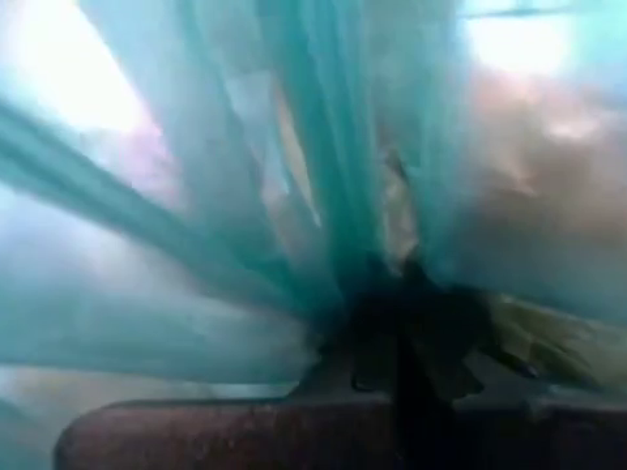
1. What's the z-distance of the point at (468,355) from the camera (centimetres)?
About 6.8 centimetres.
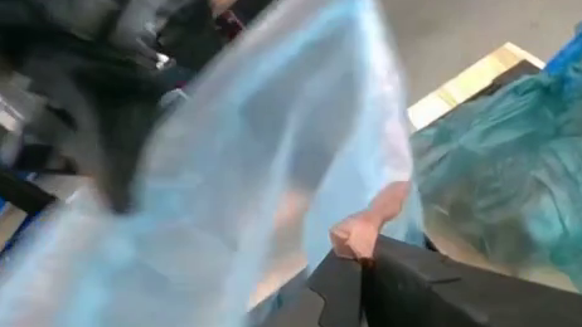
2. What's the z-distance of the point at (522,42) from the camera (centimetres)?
About 199.4 centimetres.
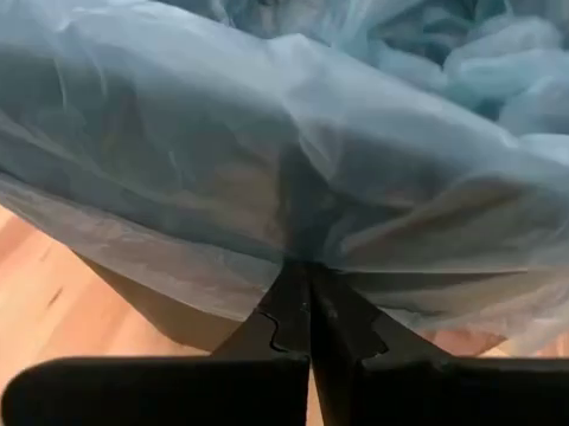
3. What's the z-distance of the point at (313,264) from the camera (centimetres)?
About 10.3 centimetres.
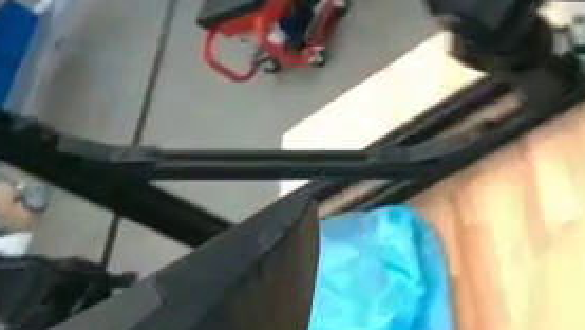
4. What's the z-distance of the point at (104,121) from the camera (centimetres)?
About 357.6 centimetres.
